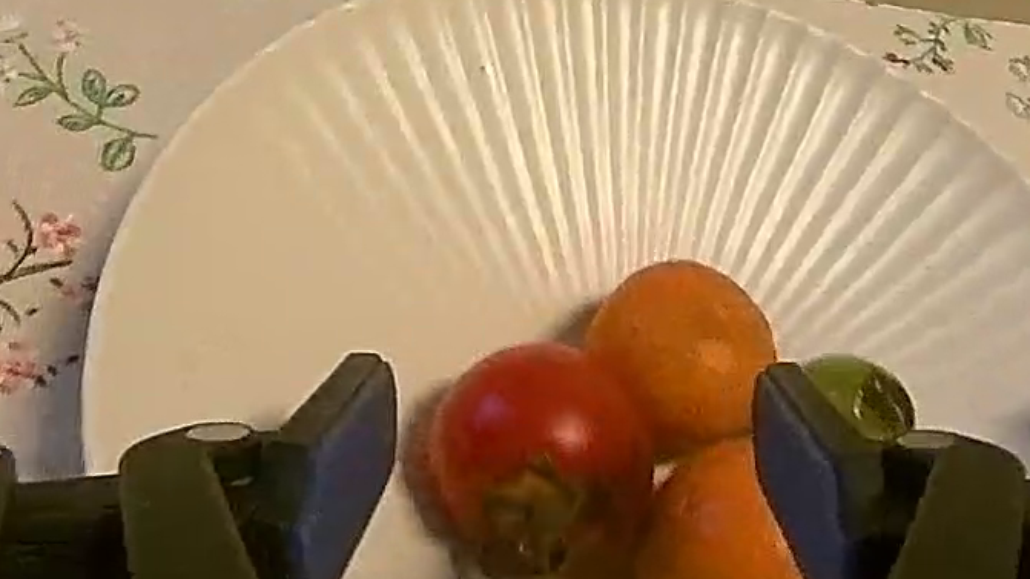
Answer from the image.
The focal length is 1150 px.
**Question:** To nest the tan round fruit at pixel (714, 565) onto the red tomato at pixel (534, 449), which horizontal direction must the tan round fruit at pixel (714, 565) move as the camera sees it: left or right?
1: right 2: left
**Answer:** 2

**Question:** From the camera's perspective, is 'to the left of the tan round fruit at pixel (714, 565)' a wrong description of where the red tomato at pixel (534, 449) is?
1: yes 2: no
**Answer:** 2

